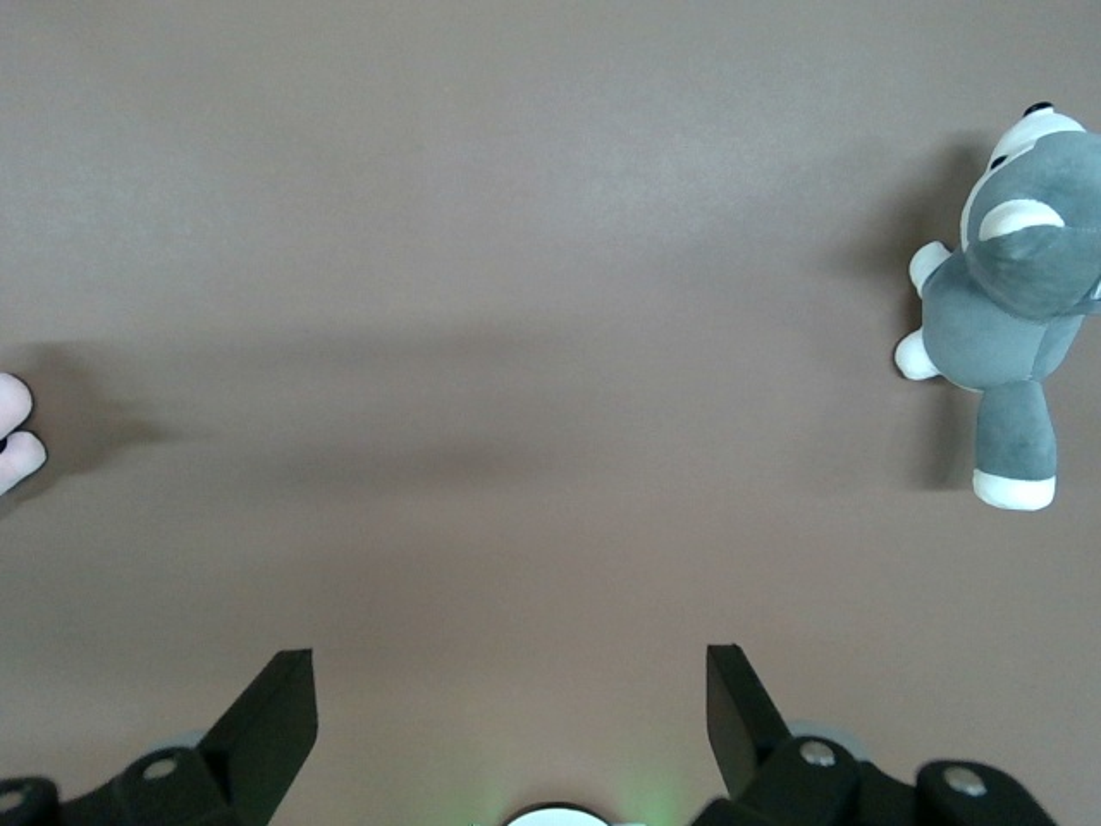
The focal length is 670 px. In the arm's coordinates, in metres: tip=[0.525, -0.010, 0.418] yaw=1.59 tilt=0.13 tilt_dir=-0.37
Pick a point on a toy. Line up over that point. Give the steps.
Toy: pixel (1007, 300)
Spot straight below the gripper: (561, 369)
Offset right in the image ≈ 0.298 m
Offset up in the image ≈ 0.065 m
Image right, in the arm's axes = (cos(yaw), sin(yaw)) = (cos(1.59), sin(1.59)) = (-0.019, 1.000)
Image up, in the arm's axes = (-sin(yaw), cos(yaw)) = (-1.000, -0.019)
Move = offset right × image right + offset up × image up = 0.298 × (-0.019, 1.000) + 0.065 × (-1.000, -0.019) = (-0.071, 0.297) m
Target = tip + move = (0.525, -0.010) + (-0.071, 0.297) = (0.454, 0.287) m
Length of the move = √((-0.071)² + 0.297²) = 0.305 m
Lined up to begin with (within 0.02 m)? 0.305 ≥ 0.02, so no
